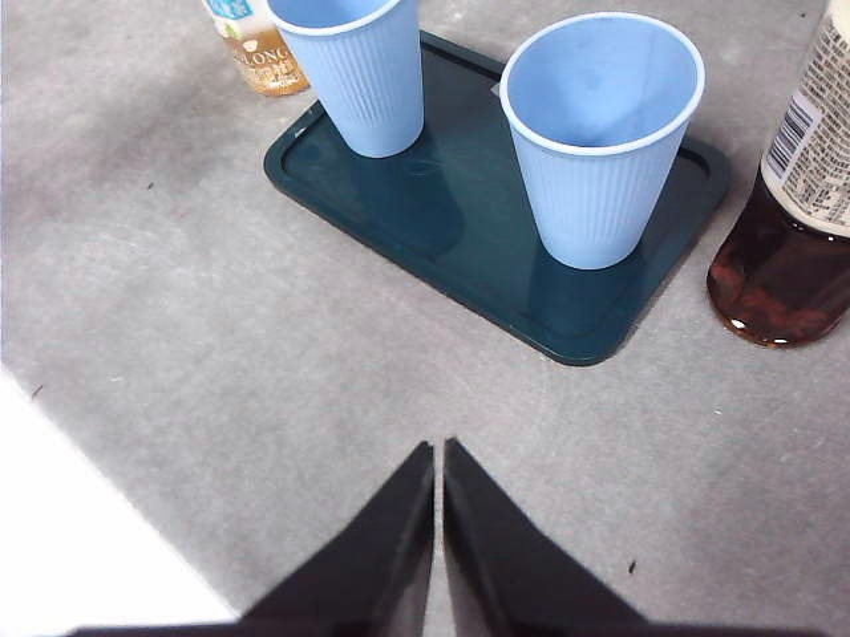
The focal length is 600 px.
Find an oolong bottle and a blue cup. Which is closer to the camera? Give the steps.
Oolong bottle: pixel (270, 69), depth: about 42.3 cm
Blue cup: pixel (600, 92), depth: about 30.1 cm
Depths: 30.1 < 42.3
Answer: blue cup
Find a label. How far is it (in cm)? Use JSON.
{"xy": [806, 158], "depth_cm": 19.0}
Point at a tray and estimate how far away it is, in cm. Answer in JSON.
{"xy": [441, 206], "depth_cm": 37.0}
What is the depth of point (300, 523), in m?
0.299
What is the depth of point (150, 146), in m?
0.443
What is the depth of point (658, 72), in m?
0.274
